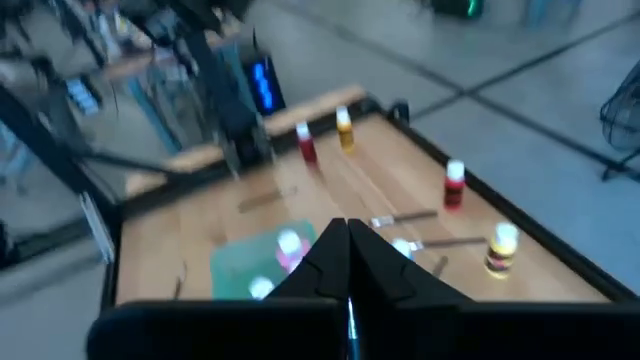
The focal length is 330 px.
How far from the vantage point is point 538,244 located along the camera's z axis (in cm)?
52.4

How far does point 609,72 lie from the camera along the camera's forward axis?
7.145ft

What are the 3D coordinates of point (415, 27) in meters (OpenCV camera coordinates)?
(1.030, -1.585, 3.416)

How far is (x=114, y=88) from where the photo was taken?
1.782 metres

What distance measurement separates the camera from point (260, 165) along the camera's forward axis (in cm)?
83.7

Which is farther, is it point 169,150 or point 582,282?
point 169,150

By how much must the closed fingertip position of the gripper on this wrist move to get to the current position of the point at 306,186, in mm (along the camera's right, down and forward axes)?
(-37, 2, 634)

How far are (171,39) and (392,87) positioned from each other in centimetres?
246.0

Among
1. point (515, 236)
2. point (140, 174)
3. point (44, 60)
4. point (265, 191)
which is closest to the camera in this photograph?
point (515, 236)

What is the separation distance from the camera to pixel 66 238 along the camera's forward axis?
0.761 meters

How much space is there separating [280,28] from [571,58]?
3.253 meters

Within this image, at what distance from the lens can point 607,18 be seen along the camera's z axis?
2.712 m

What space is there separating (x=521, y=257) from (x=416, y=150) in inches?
12.59

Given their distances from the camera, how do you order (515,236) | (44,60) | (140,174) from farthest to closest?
1. (44,60)
2. (140,174)
3. (515,236)

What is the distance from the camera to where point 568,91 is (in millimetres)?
2129

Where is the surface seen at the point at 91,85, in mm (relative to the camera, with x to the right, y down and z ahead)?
(-1254, -509, 1784)

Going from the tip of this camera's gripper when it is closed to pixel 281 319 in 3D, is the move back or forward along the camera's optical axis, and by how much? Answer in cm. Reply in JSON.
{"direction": "back", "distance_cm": 7.5}

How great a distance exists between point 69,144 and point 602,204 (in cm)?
200.0

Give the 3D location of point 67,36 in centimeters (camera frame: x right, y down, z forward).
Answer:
(-151.5, -85.2, 194.7)

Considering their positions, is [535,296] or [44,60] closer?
[535,296]

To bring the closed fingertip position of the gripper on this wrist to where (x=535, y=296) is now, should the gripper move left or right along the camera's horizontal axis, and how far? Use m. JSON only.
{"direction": "right", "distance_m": 0.306}

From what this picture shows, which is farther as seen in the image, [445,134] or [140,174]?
[445,134]

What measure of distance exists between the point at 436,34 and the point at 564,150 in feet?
6.273

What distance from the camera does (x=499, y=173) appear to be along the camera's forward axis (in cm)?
174.3

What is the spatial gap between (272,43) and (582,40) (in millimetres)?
3047

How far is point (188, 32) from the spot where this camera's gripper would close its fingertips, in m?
0.340

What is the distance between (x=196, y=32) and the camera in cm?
34.8
